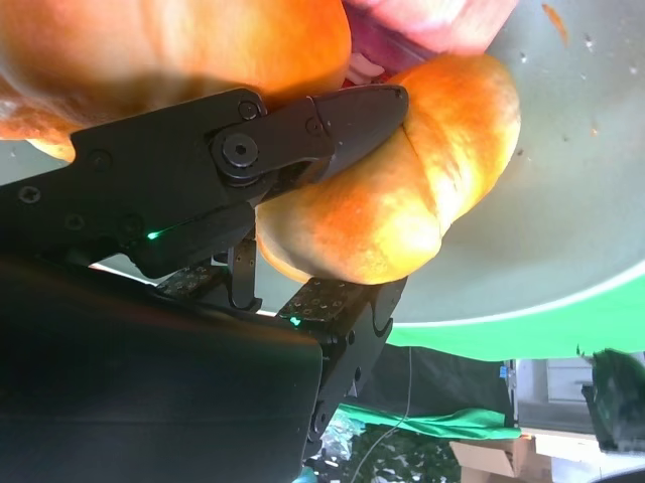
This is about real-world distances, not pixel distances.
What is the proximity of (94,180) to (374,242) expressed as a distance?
67 mm

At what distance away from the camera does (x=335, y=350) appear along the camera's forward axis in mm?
97

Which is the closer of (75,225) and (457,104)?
(75,225)

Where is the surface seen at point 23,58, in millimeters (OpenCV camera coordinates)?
(-54, -32, 69)

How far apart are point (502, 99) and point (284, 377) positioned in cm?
10.5

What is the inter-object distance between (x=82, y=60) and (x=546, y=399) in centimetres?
233.6

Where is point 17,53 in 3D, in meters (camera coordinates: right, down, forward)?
(-0.054, -0.033, 0.068)

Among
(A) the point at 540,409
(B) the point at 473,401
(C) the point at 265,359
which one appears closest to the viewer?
(C) the point at 265,359

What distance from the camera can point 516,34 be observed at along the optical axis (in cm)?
13.7

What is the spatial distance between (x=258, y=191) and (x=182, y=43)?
0.103ft

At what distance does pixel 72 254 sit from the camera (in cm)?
6.5

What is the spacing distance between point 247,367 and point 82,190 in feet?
0.13

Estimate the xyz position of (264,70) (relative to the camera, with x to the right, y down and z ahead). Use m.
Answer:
(-0.013, -0.037, 0.085)

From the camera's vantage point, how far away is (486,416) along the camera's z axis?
1.07 m

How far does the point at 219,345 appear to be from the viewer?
6.3 cm

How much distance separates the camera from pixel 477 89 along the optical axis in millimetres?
117

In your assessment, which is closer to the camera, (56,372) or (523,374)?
(56,372)

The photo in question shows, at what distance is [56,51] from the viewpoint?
68 millimetres

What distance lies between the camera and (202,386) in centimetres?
6.1

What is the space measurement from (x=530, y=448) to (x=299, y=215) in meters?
2.44

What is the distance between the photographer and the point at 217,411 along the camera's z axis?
6.3 centimetres

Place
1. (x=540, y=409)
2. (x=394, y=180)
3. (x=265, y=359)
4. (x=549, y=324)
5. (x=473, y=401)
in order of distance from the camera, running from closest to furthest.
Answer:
1. (x=265, y=359)
2. (x=394, y=180)
3. (x=549, y=324)
4. (x=473, y=401)
5. (x=540, y=409)
